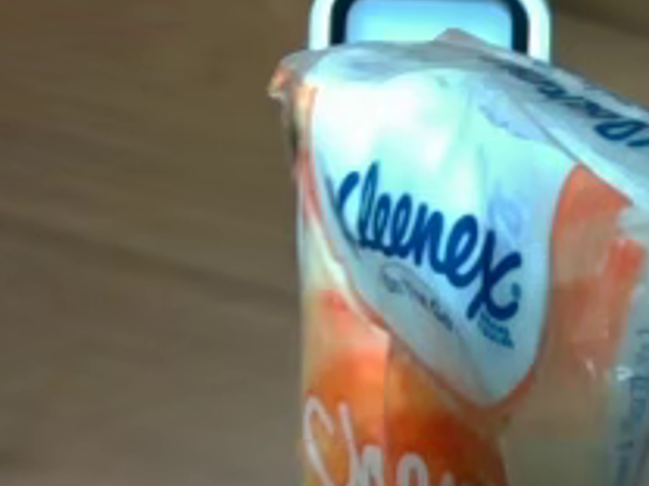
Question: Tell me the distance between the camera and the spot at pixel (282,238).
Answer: 45 cm

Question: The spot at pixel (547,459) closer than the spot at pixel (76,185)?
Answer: Yes

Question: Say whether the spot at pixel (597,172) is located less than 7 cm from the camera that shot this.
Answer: No

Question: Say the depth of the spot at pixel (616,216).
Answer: 8 cm

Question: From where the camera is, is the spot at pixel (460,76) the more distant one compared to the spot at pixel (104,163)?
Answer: No

